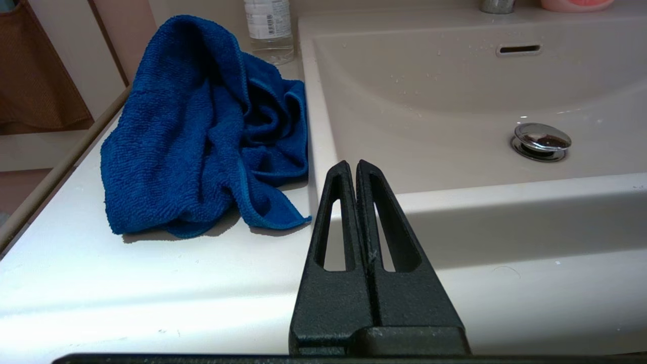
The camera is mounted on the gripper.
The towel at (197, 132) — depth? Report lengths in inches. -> Roughly 9.8 in from the viewpoint.
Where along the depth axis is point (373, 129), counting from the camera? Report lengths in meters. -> 0.413 m, roughly.
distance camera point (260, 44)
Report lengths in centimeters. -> Close to 49.6 cm.
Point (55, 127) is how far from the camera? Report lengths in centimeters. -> Its depth is about 57.6 cm.
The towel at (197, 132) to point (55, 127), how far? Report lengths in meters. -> That's roughly 0.504 m.
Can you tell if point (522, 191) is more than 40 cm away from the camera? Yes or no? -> no
